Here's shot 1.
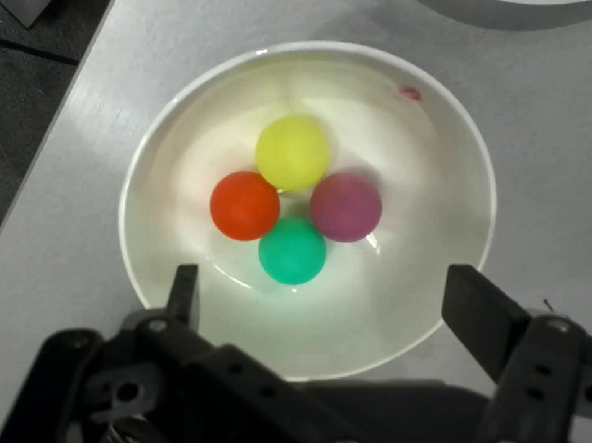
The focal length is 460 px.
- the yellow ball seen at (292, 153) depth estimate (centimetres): 23.2
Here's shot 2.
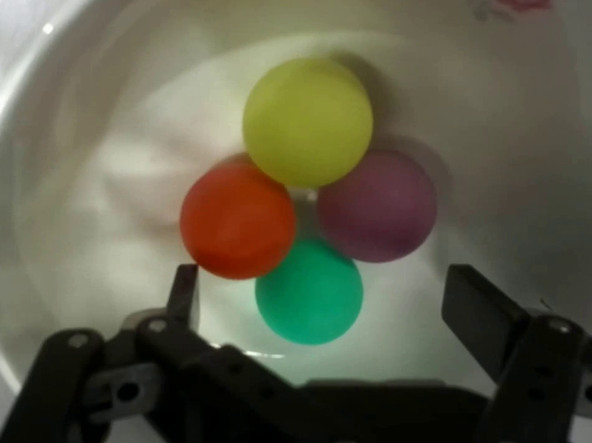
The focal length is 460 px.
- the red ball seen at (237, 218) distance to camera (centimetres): 14.1
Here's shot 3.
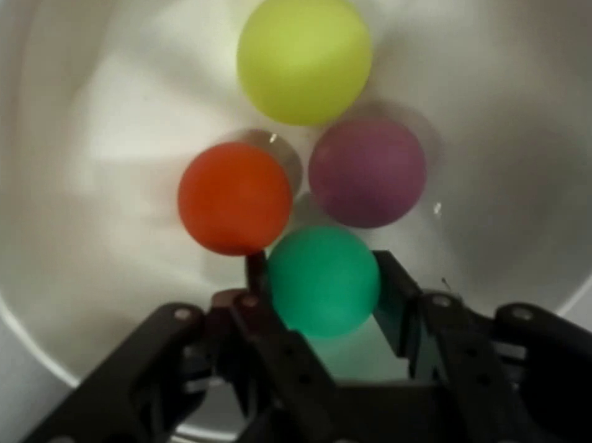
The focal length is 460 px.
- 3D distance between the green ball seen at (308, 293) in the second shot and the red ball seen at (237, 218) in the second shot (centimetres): 4.0
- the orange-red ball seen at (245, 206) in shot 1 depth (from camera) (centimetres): 24.5
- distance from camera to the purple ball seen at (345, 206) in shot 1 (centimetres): 24.4
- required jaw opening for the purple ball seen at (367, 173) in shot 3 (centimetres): 3.7
